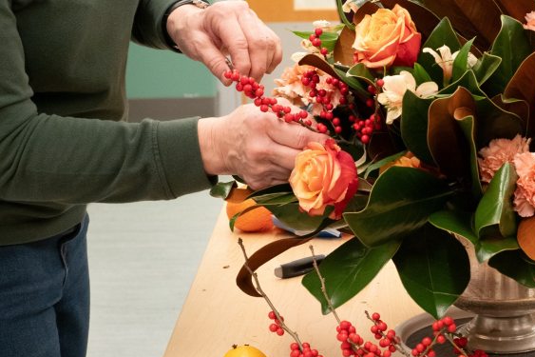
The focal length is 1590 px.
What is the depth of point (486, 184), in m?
1.857
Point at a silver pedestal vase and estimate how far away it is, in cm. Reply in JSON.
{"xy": [511, 307], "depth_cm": 203.9}
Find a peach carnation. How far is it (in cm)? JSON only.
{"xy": [303, 91], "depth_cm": 196.4}
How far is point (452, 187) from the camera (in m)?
1.916
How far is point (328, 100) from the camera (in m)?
1.951
